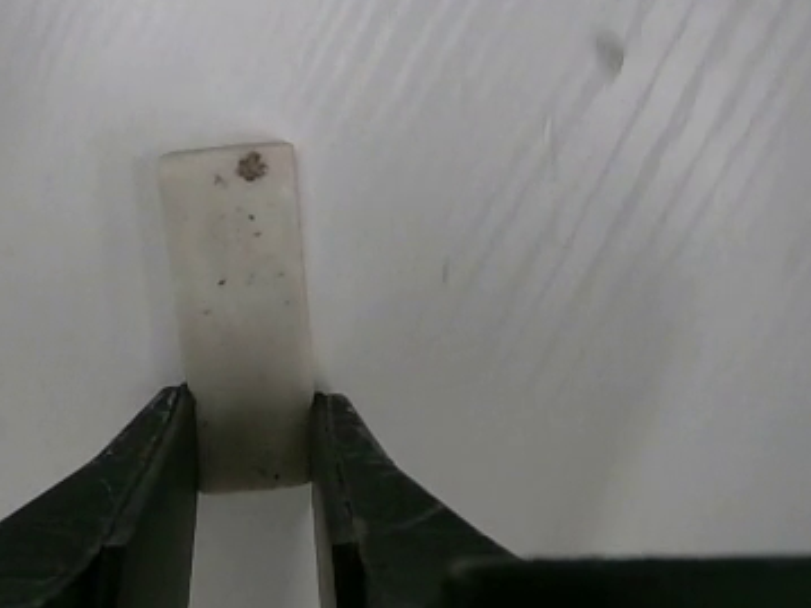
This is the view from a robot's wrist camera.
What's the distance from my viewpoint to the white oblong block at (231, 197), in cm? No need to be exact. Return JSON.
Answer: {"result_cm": 14}
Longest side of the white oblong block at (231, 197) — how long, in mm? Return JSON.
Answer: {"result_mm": 55}
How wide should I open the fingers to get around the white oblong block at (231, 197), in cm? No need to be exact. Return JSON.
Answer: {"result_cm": 2}
